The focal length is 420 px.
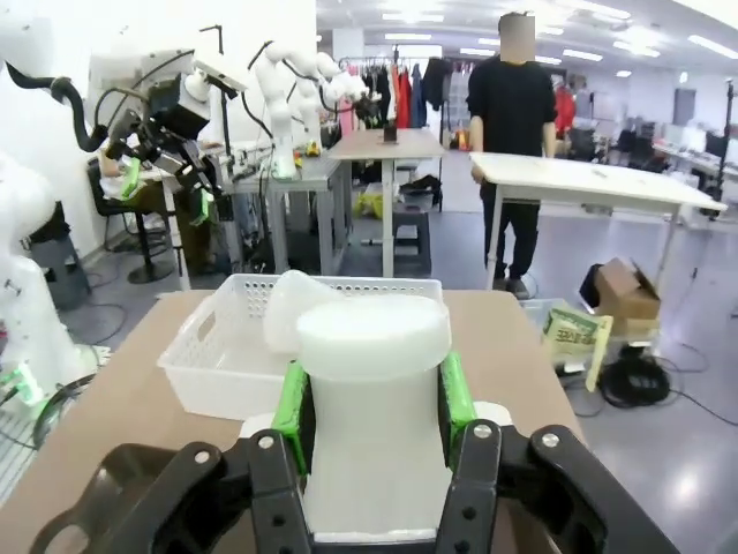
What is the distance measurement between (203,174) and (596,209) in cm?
461.2

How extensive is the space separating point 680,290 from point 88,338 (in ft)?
13.334

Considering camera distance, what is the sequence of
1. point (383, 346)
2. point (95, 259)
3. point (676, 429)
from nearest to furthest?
point (383, 346)
point (676, 429)
point (95, 259)

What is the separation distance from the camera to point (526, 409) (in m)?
0.411

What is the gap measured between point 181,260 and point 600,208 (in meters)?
4.156

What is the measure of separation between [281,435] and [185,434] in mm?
347

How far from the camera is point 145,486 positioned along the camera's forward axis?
0.319m

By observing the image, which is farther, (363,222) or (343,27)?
(343,27)

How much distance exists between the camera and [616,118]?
4995 mm

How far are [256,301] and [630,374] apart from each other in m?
1.799

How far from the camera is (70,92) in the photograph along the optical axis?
18.52 inches

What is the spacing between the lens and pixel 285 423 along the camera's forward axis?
113 millimetres

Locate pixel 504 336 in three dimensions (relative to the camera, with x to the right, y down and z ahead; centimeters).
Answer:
(18.1, 6.8, 54.0)

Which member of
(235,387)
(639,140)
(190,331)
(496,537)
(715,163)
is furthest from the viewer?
(639,140)

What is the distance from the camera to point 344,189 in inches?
113.89

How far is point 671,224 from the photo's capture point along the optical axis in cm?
175.2

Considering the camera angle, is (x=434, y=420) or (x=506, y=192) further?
(x=506, y=192)

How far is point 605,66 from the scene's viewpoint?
4794 mm

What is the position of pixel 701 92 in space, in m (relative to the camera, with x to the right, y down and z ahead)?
(4.832, -2.810, 4.174)

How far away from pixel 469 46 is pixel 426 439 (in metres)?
6.314

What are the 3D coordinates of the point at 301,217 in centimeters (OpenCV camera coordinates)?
(-45.5, -45.4, 272.2)

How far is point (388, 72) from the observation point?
3578 millimetres

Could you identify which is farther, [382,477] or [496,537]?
[496,537]
